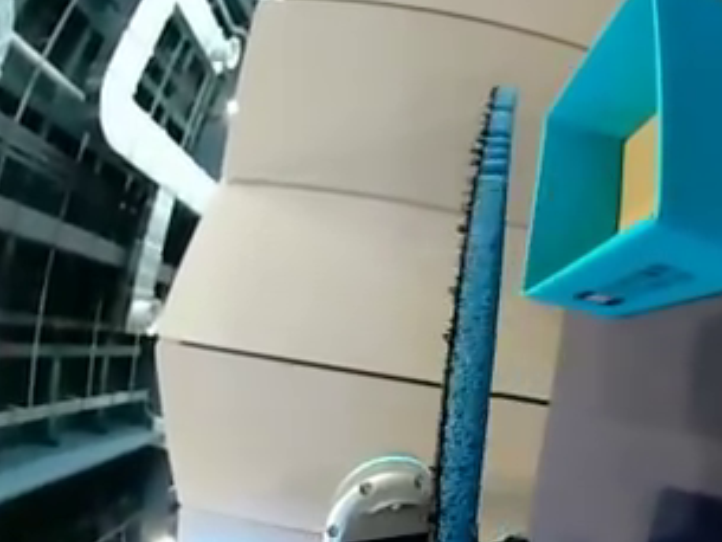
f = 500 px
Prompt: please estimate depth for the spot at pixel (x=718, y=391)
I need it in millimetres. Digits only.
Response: 364

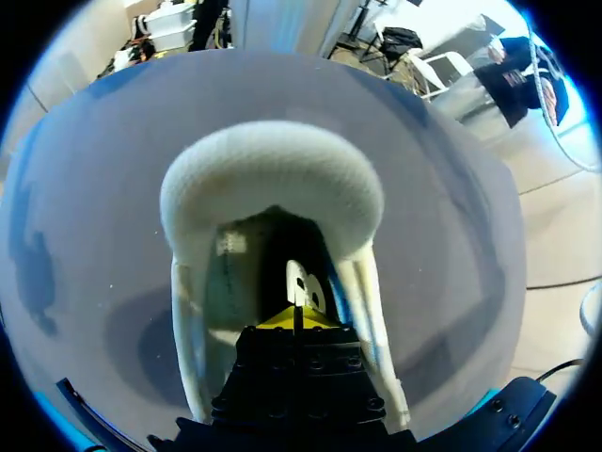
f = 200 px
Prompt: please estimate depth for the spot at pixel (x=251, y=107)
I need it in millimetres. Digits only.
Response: 160

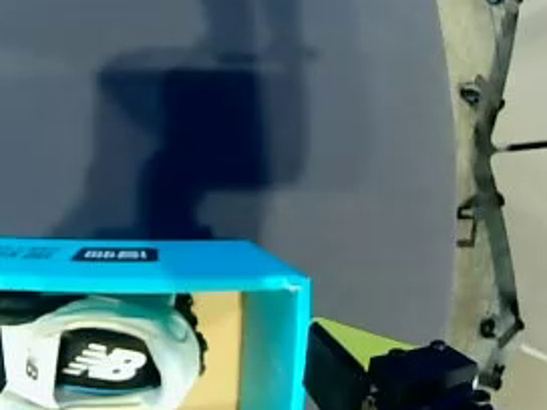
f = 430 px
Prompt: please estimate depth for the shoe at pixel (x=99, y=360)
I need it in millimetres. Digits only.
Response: 280

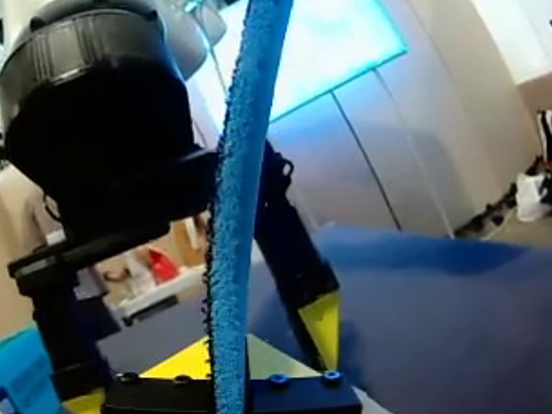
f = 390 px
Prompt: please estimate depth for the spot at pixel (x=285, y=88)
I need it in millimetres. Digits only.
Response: 1860

